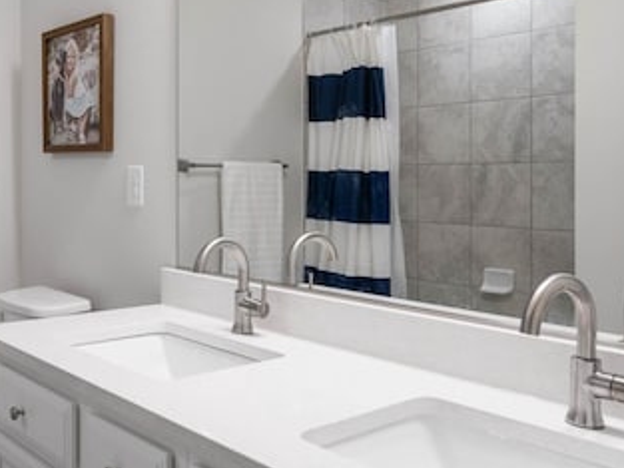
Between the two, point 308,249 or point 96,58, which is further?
point 96,58

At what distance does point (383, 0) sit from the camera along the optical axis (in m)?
1.45

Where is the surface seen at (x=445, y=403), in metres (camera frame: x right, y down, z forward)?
(0.20, 0.26, 1.17)

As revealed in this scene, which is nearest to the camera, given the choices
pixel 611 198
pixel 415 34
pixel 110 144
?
pixel 611 198

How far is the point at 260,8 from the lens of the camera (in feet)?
5.68

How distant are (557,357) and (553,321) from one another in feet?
0.37

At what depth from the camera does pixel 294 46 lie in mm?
1651

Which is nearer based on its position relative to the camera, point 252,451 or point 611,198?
point 252,451

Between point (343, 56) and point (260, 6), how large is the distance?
0.32m

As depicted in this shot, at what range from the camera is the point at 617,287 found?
120cm

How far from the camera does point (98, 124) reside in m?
2.20

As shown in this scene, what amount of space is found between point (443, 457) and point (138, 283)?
126 centimetres

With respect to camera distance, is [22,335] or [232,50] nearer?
[22,335]

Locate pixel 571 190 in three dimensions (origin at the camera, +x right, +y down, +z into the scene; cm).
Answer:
(42, -8, 124)

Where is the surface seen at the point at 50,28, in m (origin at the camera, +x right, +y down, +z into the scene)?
(-0.97, -0.77, 2.45)

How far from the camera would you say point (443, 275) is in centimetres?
140

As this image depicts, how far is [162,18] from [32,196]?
1018 mm

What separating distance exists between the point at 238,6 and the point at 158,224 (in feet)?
2.26

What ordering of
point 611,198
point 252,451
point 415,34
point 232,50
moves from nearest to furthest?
point 252,451 → point 611,198 → point 415,34 → point 232,50

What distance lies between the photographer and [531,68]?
4.14 feet

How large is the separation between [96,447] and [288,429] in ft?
1.35

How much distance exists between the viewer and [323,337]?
1.56 metres

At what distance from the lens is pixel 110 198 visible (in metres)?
2.23
